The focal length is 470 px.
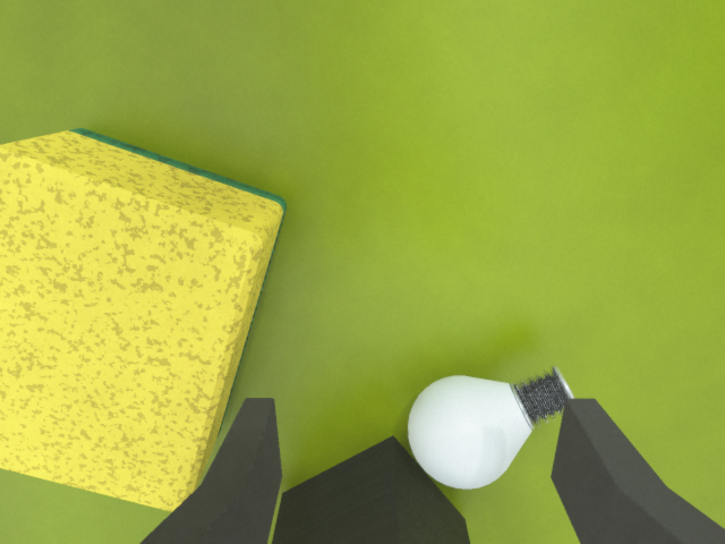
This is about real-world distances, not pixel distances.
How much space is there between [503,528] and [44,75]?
0.247 metres

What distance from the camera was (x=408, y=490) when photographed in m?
0.174

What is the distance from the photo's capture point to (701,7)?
0.129m

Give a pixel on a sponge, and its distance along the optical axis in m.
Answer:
[122,312], 0.126 m

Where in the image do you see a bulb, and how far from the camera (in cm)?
[479,425], 14.9 cm

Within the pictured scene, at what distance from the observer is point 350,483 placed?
0.599 ft

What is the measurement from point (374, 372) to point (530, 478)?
86mm

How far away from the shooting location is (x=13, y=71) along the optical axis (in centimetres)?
13.9

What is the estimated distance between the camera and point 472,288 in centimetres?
16.4

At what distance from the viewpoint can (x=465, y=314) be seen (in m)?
0.169

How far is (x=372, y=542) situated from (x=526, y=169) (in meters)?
0.130

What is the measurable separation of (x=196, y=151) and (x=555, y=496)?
0.201 meters

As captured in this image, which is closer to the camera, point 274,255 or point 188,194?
point 188,194

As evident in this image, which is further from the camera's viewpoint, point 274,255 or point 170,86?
point 274,255

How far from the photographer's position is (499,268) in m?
0.161

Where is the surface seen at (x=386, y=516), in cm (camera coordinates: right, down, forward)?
(0.8, 8.3, 15.9)

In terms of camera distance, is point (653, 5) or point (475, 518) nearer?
point (653, 5)

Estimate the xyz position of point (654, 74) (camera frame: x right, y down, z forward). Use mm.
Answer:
(84, -57, 136)

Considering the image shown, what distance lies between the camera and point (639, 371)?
6.96 inches
